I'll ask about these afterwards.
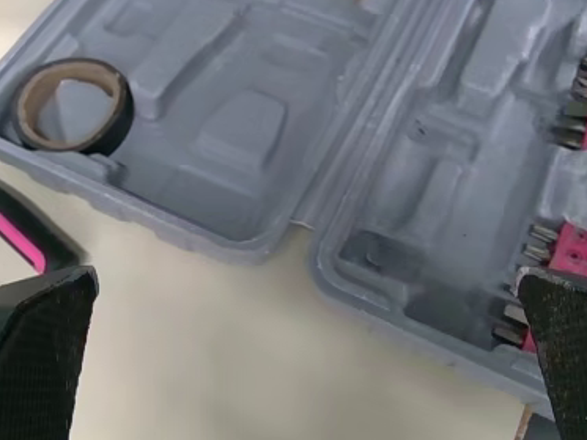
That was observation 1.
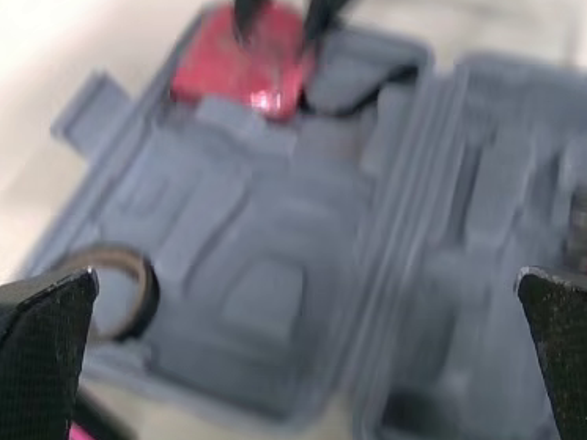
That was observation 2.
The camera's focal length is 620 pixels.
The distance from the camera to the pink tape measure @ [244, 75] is 28 cm.
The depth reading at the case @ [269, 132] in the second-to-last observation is 22 cm.
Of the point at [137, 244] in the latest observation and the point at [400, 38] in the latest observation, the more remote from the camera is the point at [400, 38] in the latest observation.
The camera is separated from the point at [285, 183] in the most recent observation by 26 cm.
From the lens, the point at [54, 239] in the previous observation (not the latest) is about 19 cm away.
